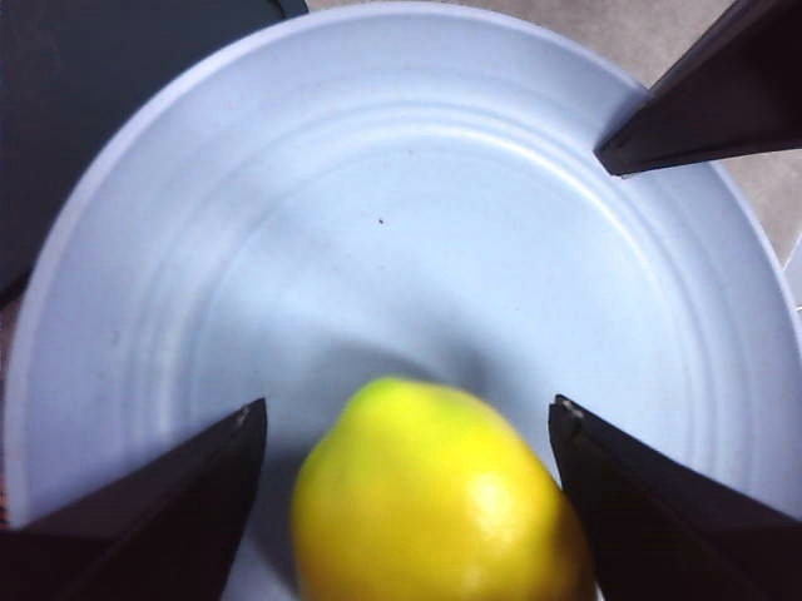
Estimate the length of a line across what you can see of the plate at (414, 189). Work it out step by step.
Physical span ≈ 19.6 cm
Opposite edges: (12, 354), (761, 231)
Apparent span = √((761 - 12)² + (354 - 231)²) = 759 px
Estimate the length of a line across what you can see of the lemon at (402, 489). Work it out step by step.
Physical span ≈ 5.1 cm
Opposite edges: (295, 489), (559, 489)
Apparent span = 559 - 295 = 264 px
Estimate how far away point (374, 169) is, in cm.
16.4
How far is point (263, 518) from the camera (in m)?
0.136
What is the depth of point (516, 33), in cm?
15.6
